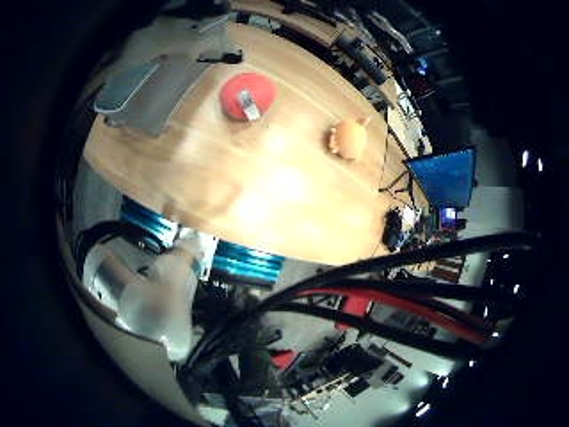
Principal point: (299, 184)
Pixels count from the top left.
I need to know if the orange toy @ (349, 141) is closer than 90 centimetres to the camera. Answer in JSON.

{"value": true}

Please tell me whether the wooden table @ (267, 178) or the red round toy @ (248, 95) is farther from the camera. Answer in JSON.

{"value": "wooden table"}

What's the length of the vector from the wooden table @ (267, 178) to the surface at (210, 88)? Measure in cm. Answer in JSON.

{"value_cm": 30.4}

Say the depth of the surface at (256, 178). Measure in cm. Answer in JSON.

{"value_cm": 32.1}

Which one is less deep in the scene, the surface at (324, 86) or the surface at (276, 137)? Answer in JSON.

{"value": "surface at (276, 137)"}

